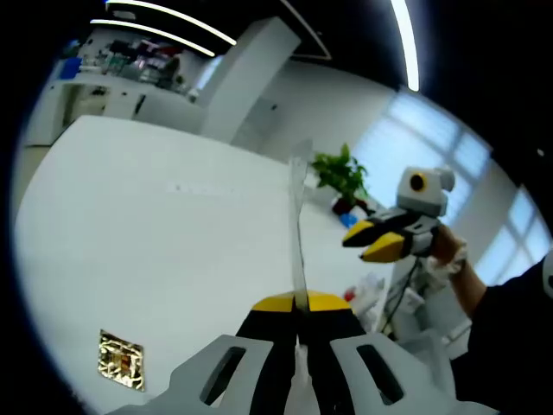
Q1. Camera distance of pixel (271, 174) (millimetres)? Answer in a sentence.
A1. Pixel (271, 174) sits 1030 millimetres from the camera.

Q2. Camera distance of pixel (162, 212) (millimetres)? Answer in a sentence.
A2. Pixel (162, 212) sits 318 millimetres from the camera.

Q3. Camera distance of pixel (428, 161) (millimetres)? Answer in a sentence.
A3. Pixel (428, 161) sits 1863 millimetres from the camera.

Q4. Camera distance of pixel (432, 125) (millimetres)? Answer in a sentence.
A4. Pixel (432, 125) sits 1770 millimetres from the camera.

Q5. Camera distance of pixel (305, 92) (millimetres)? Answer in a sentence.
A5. Pixel (305, 92) sits 2578 millimetres from the camera.

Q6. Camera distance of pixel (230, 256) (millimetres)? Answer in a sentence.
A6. Pixel (230, 256) sits 348 millimetres from the camera.

